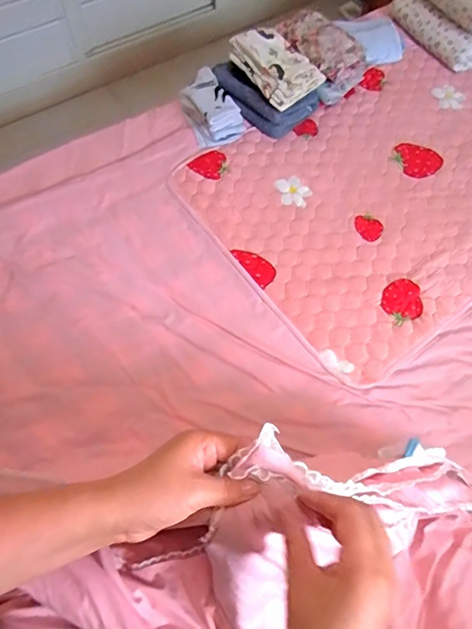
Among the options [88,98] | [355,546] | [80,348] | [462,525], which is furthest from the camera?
[88,98]

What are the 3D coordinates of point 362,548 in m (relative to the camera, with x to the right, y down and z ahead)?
(0.082, 0.151, 0.292)

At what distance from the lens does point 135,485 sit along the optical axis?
333 mm

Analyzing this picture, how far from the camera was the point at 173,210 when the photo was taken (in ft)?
3.505

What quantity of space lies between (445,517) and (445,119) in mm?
1024

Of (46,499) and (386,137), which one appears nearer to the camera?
(46,499)

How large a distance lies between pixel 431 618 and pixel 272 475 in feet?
1.762

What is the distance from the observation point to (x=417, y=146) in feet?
3.896

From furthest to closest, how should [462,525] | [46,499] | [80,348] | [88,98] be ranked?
1. [88,98]
2. [80,348]
3. [462,525]
4. [46,499]

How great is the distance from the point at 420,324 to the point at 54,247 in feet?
2.694

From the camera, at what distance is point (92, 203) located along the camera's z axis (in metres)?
1.053

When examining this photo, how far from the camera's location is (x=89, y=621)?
0.611 metres

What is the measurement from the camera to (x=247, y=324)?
0.944 m

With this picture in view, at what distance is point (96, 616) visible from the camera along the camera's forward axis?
0.610 meters

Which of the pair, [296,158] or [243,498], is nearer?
[243,498]

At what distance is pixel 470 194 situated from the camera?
3.727 feet

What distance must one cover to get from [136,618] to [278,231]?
791mm

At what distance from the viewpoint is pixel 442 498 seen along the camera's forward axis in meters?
0.605

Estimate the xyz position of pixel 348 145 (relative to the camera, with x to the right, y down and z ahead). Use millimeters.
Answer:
(296, -443, 1182)

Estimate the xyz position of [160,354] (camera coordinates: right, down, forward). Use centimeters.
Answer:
(-14.7, 7.9, 88.4)

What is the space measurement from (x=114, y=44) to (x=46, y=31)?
25.3 cm

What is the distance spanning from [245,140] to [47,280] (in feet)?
1.958

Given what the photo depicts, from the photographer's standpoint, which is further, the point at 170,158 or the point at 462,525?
the point at 170,158
